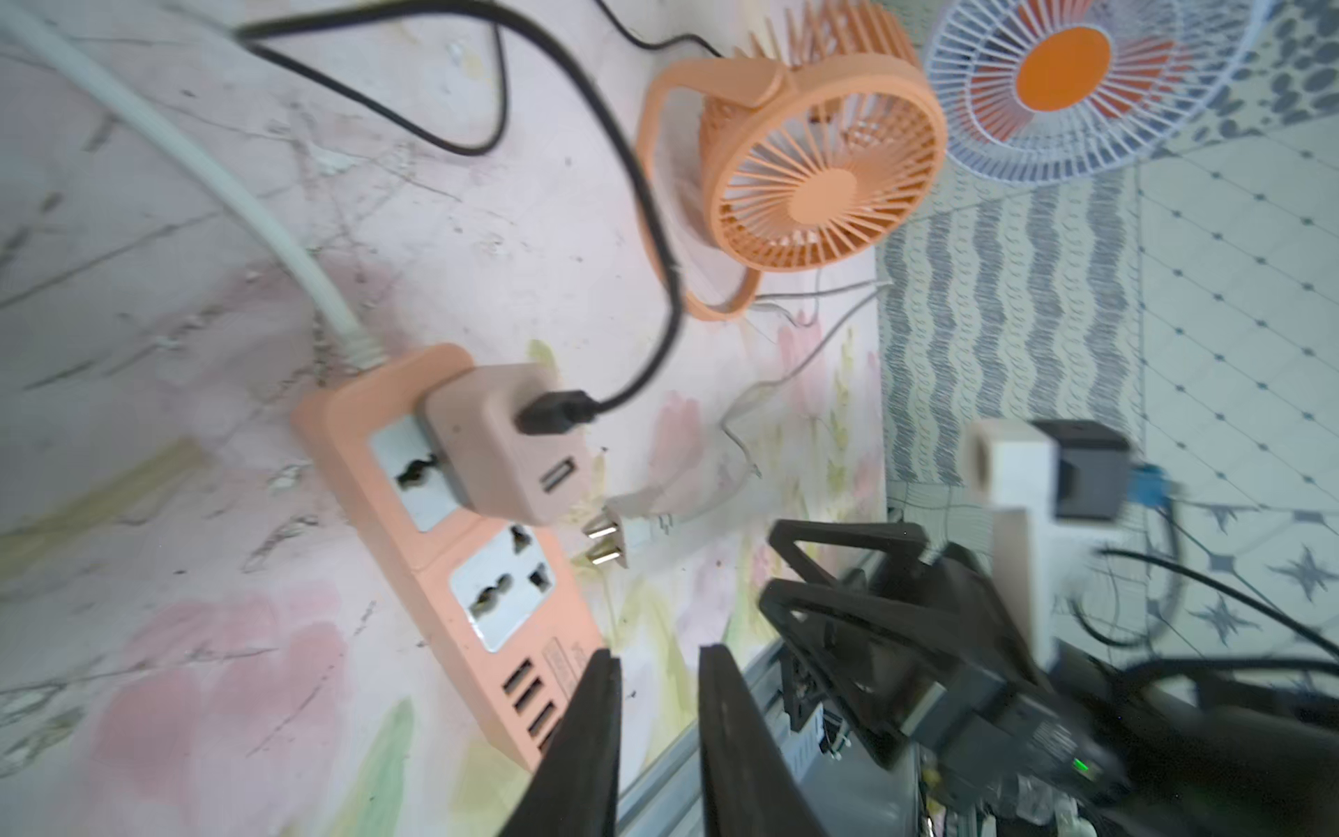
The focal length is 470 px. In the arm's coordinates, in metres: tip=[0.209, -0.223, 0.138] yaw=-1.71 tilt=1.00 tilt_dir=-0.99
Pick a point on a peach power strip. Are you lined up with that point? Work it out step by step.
Peach power strip: at (503, 598)
Going straight down, the gripper lands at: (449, 596)
Gap right in the picture ~ 0.020 m
Gap up in the picture ~ -0.005 m
Picture right, in the arm's axes = (cos(yaw), sin(yaw)) = (cos(-1.71), sin(-1.71)) = (-0.139, -0.990)
Picture up, in the arm's axes = (-sin(yaw), cos(yaw)) = (0.990, -0.139)
Move = gap right * picture right + gap up * picture up = 0.020 * (-0.139, -0.990) + (-0.005) * (0.990, -0.139) = (-0.008, -0.019) m
Target = tip + move = (0.209, -0.223) + (-0.008, -0.019) = (0.201, -0.242) m
Length of the move = sqrt((-0.008)**2 + (-0.019)**2) = 0.021 m
Lined up (within 0.02 m)? 0.021 >= 0.02, so no
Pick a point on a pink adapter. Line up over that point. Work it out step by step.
Pink adapter: at (492, 450)
Going straight down, the gripper lands at: (449, 596)
Gap right in the picture ~ -0.010 m (as if seen from straight overhead; perspective puts the point's pixel right of the landing spot)
Gap up in the picture ~ 0.043 m
Picture right, in the arm's axes = (cos(yaw), sin(yaw)) = (cos(-1.71), sin(-1.71)) = (-0.139, -0.990)
Picture up, in the arm's axes = (-sin(yaw), cos(yaw)) = (0.990, -0.139)
Move = gap right * picture right + gap up * picture up = -0.010 * (-0.139, -0.990) + 0.043 * (0.990, -0.139) = (0.044, 0.004) m
Target = tip + move = (0.209, -0.223) + (0.044, 0.004) = (0.253, -0.219) m
Length of the move = sqrt(0.044**2 + 0.004**2) = 0.044 m
Lined up before the move (within 0.02 m)? 0.044 >= 0.02, so no
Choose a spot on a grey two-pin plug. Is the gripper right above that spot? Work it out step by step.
Grey two-pin plug: at (616, 540)
Going straight down, the gripper lands at: (449, 596)
Gap right in the picture ~ 0.101 m
Gap up in the picture ~ 0.003 m
Picture right, in the arm's axes = (cos(yaw), sin(yaw)) = (cos(-1.71), sin(-1.71)) = (-0.139, -0.990)
Picture up, in the arm's axes = (-sin(yaw), cos(yaw)) = (0.990, -0.139)
Move = gap right * picture right + gap up * picture up = 0.101 * (-0.139, -0.990) + 0.003 * (0.990, -0.139) = (-0.011, -0.100) m
Target = tip + move = (0.209, -0.223) + (-0.011, -0.100) = (0.198, -0.323) m
Length of the move = sqrt((-0.011)**2 + (-0.100)**2) = 0.101 m
Lined up (within 0.02 m)? 0.101 >= 0.02, so no
